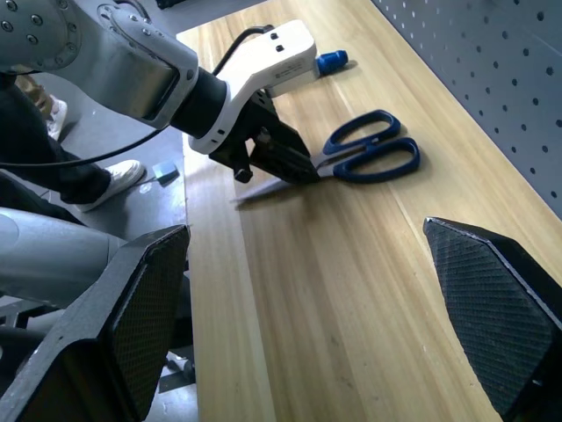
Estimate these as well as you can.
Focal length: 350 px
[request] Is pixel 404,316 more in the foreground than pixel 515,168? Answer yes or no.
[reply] yes
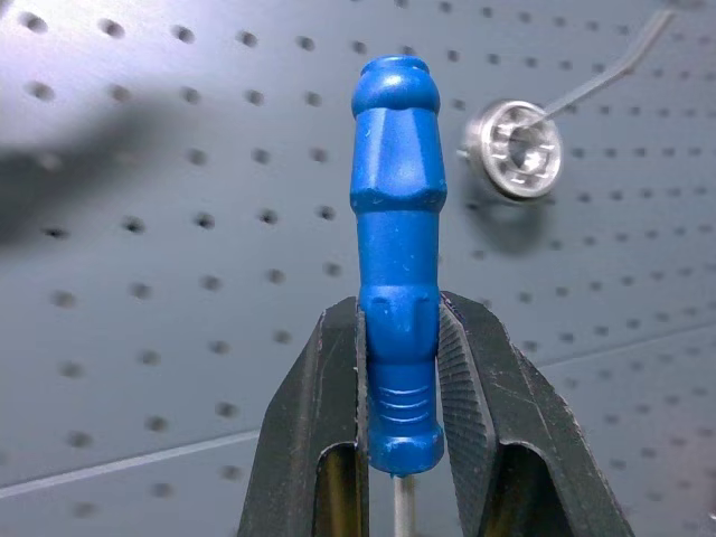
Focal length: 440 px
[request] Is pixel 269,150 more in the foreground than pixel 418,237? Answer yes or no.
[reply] no
